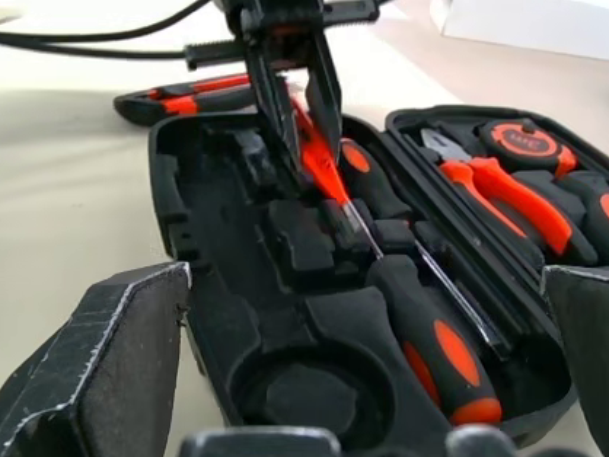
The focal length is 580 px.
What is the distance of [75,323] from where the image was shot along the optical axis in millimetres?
70

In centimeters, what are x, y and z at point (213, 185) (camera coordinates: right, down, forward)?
(-4.9, -2.3, 31.7)

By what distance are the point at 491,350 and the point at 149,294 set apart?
0.189 meters

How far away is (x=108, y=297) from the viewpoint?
0.075 metres

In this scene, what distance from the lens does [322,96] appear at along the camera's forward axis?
32.4 cm

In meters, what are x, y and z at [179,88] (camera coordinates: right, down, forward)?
(-0.086, -0.097, 0.409)

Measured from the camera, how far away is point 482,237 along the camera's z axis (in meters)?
0.282

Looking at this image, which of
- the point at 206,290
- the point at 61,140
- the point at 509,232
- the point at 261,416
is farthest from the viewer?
the point at 61,140

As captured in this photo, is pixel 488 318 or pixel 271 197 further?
pixel 271 197

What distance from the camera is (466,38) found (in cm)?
67.1

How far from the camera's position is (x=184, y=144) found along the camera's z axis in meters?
0.338

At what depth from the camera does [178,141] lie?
1.098 ft

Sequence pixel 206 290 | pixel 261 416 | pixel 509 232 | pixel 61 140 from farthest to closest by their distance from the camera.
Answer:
pixel 61 140 → pixel 509 232 → pixel 206 290 → pixel 261 416

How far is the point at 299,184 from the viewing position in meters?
0.314

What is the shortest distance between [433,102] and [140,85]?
0.798 ft

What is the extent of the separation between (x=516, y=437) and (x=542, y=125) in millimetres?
283

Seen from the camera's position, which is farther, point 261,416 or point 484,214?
point 484,214

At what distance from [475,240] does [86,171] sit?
0.718 ft

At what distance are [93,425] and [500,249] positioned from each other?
0.794 ft

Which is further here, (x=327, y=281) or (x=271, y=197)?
(x=271, y=197)

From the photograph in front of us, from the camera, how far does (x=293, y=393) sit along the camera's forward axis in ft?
0.669

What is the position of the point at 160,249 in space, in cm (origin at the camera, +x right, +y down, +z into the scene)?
(-7.1, 1.0, 28.8)

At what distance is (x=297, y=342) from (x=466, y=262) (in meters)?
0.099
